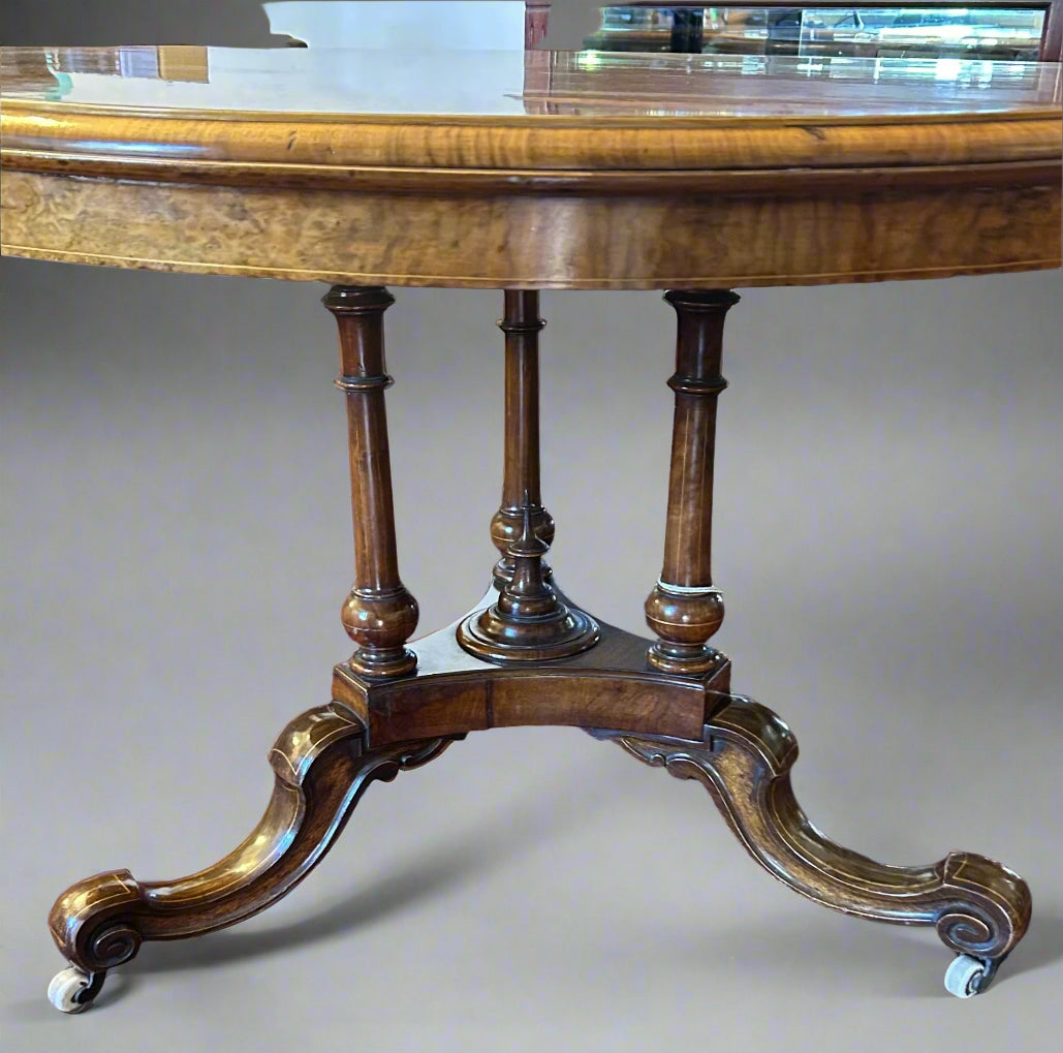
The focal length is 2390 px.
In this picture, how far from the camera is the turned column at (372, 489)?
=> 1.91 metres.
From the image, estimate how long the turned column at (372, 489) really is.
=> 0.31 metres.
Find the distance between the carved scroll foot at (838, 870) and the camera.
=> 1.98 metres.
